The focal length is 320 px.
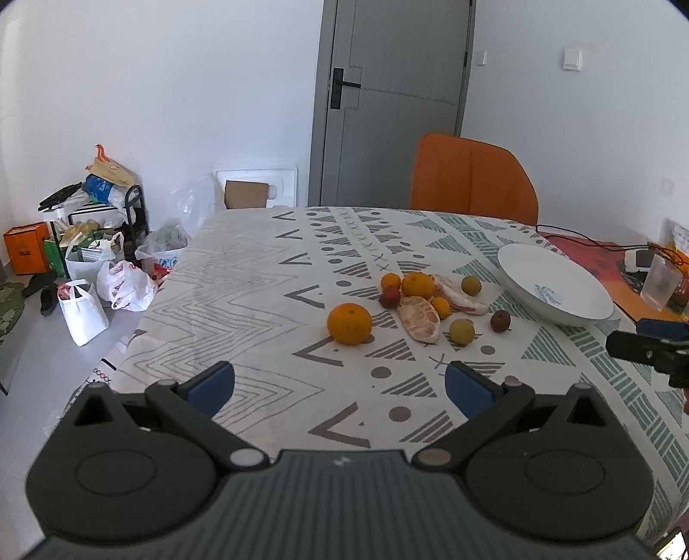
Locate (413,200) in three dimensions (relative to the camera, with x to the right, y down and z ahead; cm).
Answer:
(19.0, -23.6, 82.6)

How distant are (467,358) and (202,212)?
1.569 meters

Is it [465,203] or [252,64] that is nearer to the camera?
[465,203]

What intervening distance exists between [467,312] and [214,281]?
31.3cm

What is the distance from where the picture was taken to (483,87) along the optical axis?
55.72 inches

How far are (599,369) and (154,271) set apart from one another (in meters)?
1.819

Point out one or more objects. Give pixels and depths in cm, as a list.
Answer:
- tabletop [259, 302]: 35.1 cm

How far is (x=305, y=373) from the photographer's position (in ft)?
0.903

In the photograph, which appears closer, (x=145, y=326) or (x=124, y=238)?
(x=145, y=326)

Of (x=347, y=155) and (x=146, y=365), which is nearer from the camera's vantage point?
(x=146, y=365)

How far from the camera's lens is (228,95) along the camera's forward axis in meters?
1.411

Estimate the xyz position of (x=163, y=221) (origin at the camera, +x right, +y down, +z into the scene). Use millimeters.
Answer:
(-1087, -406, 1705)

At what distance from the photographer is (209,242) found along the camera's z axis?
469 mm

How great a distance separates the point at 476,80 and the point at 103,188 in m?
2.184

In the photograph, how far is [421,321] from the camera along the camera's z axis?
329mm

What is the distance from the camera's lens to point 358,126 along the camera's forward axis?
5.363ft

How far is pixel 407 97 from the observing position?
1.573 metres

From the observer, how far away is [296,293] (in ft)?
1.211
